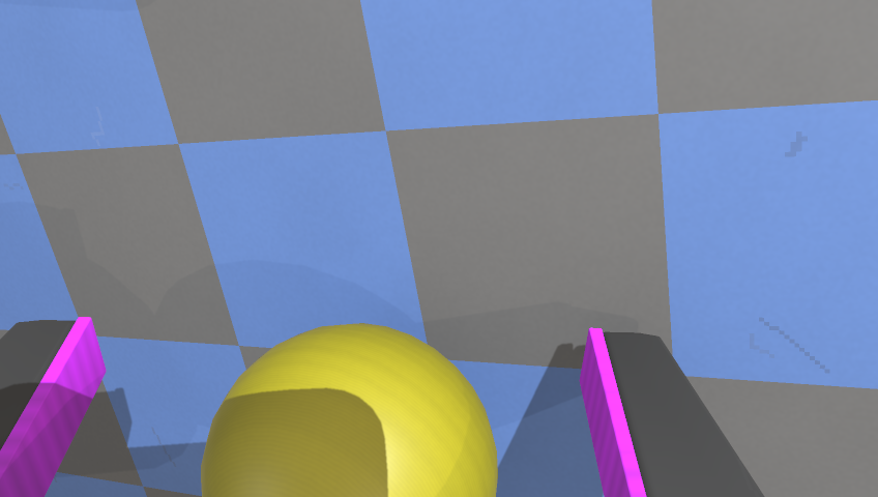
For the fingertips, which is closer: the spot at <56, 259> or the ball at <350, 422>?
the ball at <350, 422>

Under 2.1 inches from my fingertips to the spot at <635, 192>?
yes

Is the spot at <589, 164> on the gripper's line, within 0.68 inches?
no

